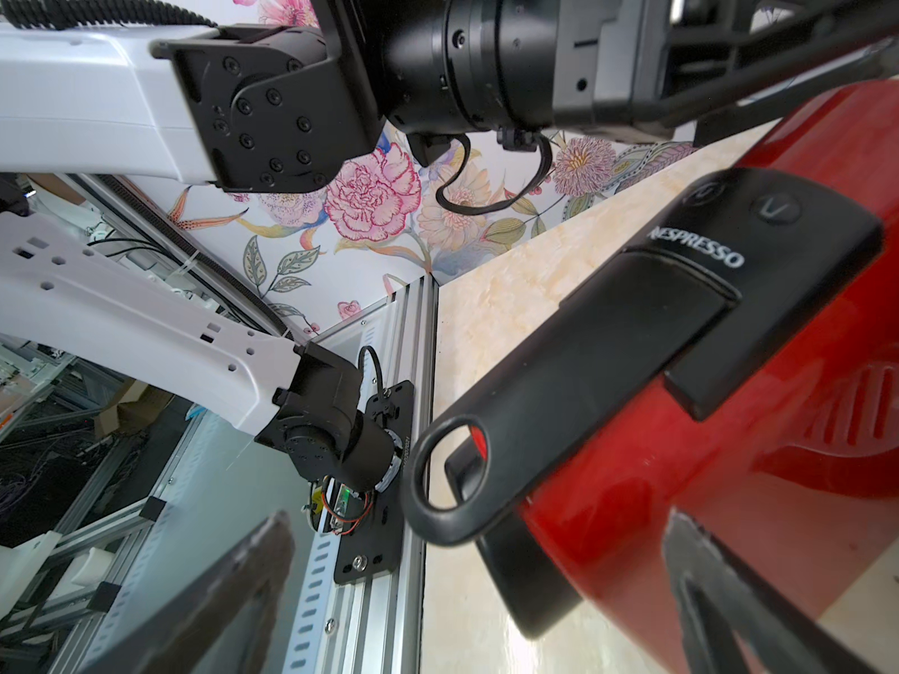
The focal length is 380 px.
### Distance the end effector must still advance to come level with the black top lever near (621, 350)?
Approx. 2.8 centimetres.

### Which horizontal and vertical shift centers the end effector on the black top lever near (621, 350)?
3.9 centimetres to the right, 3.5 centimetres up.

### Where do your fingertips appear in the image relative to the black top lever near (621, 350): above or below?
Below.

